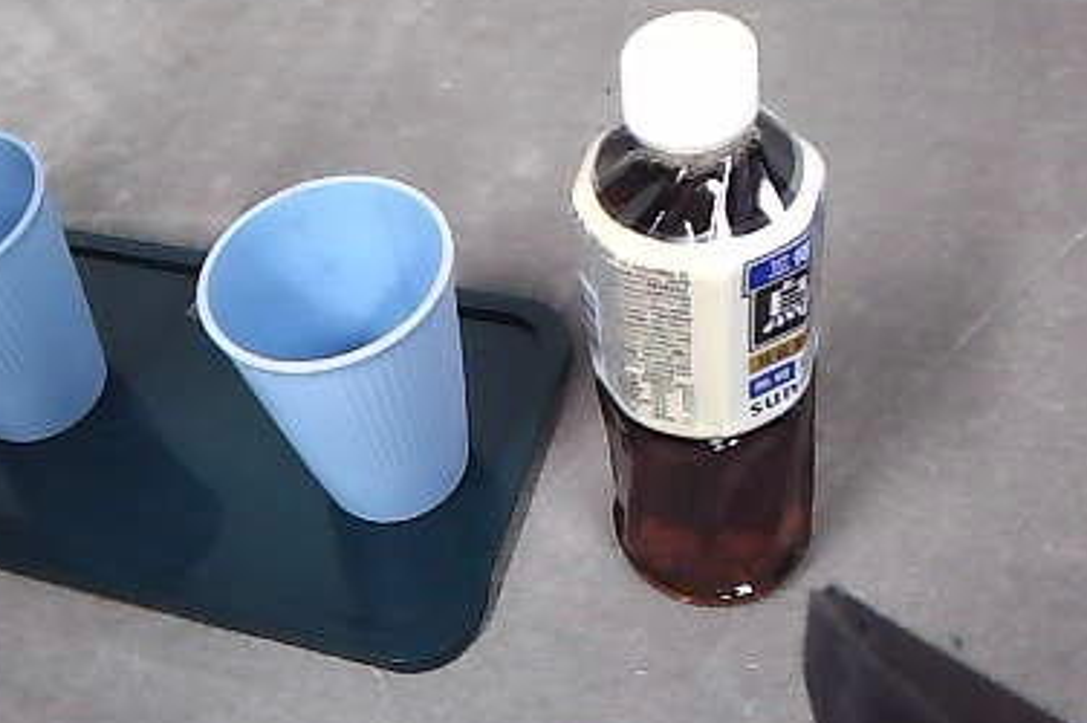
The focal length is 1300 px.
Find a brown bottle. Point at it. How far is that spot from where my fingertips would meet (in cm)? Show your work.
Where the fingertips would meet: at (403, 635), depth ≈ 12.3 cm
Brown bottle: at (698, 310), depth ≈ 31.7 cm
Forward = object depth - fingertip depth = 31.7 - 12.3 = 19.4 cm
Right of the fingertips ≈ 7.3 cm
Down from the fingertips ≈ -3.3 cm
Distance = sqrt(forward^2 + right^2 + down^2) = sqrt(19.4^2 + 7.3^2 + (-3.3)^2) = 21.0 cm
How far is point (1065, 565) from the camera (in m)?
0.42
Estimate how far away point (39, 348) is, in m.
0.49
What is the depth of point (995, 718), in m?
0.10
